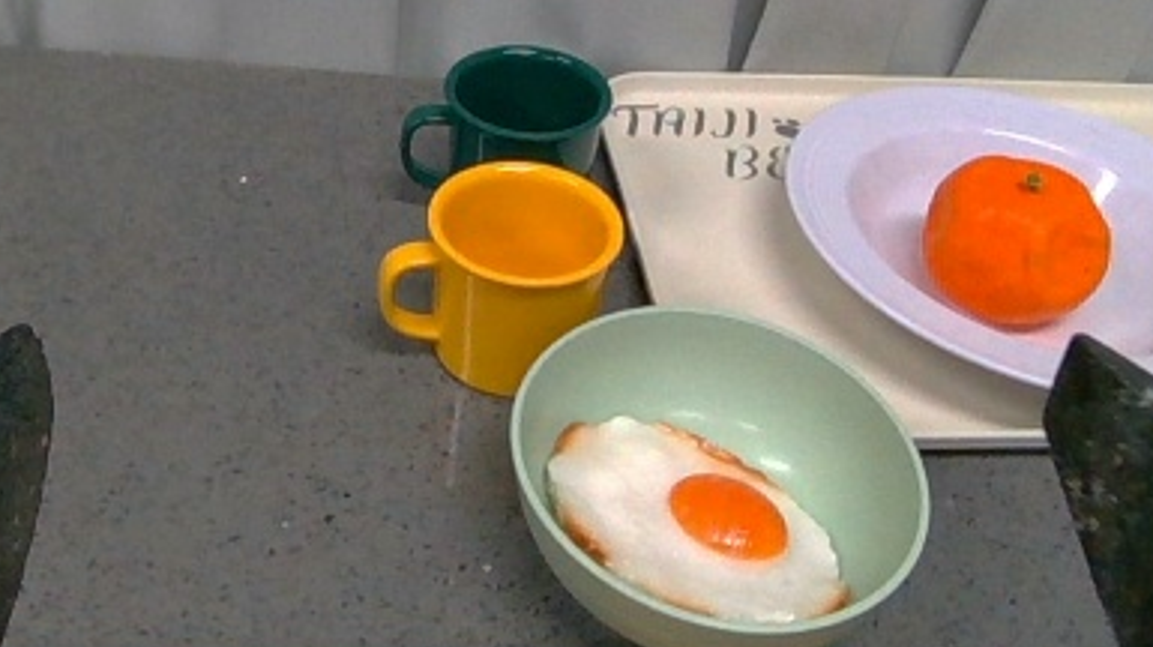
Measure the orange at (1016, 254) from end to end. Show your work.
True size: about 7.3 cm
Endpoints: (1016, 157), (1016, 324)
Apparent size = 324 - 157 = 167 px
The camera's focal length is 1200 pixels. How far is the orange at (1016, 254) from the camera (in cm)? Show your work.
Distance from the camera = focal length * true size / apparent size = 1200 * 7.3 / 167 = 52.5 cm
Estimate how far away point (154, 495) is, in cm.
43.1
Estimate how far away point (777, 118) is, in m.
0.669
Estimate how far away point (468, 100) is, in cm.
56.0
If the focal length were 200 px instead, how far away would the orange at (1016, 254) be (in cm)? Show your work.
Distance from the camera = focal length * true size / apparent size = 200 * 7.3 / 167 = 8.7 cm
